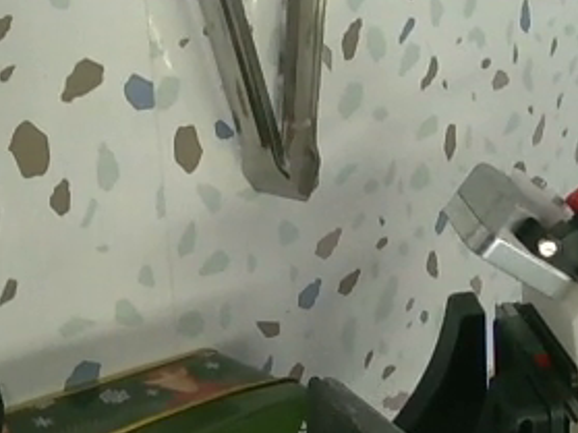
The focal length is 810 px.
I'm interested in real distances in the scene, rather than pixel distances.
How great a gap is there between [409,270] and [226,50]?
0.672ft

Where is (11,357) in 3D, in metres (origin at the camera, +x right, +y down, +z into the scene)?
(-0.095, 0.048, 0.266)

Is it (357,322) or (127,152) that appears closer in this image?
(127,152)

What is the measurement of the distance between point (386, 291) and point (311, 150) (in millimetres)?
140

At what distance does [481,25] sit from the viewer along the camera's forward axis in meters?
0.473

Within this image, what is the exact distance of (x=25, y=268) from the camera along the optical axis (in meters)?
0.265

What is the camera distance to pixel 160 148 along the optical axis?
0.993 ft

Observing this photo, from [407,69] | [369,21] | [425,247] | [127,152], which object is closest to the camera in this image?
[127,152]

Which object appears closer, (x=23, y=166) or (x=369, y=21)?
(x=23, y=166)

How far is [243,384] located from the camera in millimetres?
300

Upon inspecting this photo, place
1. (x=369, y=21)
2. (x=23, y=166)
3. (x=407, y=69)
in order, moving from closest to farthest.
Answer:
(x=23, y=166)
(x=369, y=21)
(x=407, y=69)

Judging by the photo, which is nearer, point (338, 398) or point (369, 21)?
point (338, 398)

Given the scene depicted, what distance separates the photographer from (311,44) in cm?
32.7

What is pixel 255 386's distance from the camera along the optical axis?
29.7cm

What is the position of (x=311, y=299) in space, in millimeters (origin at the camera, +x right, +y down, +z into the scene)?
(10, 40, 395)

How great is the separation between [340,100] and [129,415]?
7.32 inches

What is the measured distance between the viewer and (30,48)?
25.3 centimetres

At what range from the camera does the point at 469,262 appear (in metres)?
0.516

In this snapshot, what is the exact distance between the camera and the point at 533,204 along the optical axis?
270 mm

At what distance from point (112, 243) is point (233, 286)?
7.2 cm

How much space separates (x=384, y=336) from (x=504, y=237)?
0.195m

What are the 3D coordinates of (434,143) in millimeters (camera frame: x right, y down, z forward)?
(78, -39, 457)

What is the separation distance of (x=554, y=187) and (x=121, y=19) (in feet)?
1.325
